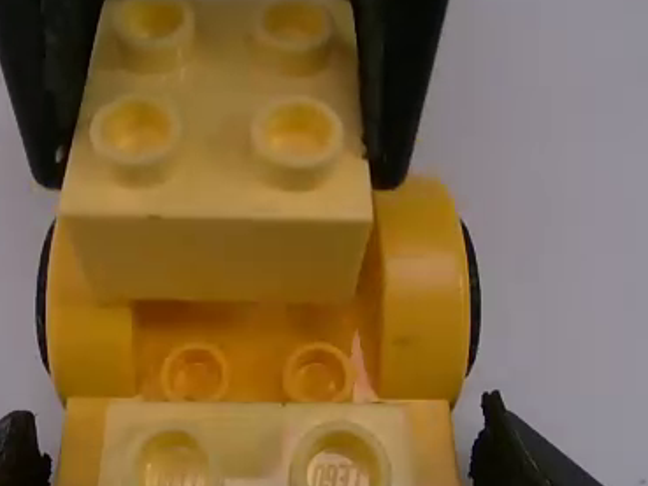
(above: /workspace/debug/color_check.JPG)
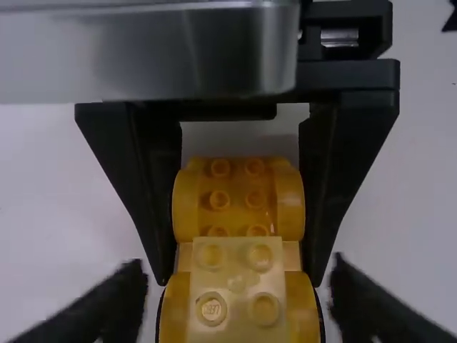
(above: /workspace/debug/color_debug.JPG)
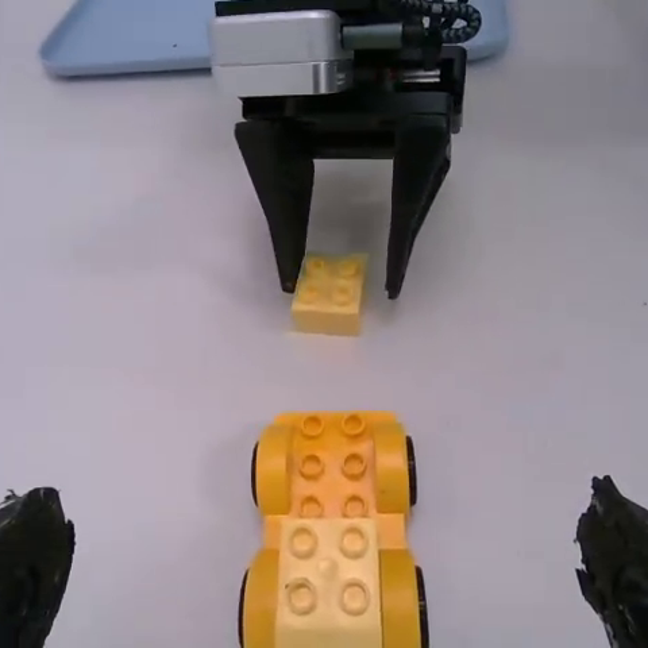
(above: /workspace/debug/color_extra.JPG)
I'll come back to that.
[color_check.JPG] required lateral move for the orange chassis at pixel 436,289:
right
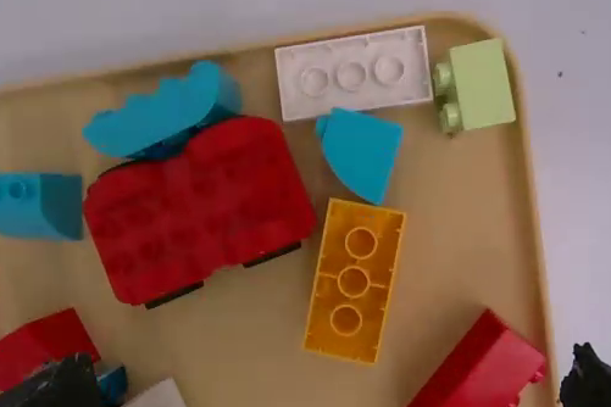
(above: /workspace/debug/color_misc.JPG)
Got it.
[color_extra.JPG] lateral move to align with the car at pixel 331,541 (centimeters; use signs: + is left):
-0.4
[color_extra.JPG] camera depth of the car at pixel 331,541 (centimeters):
17.0
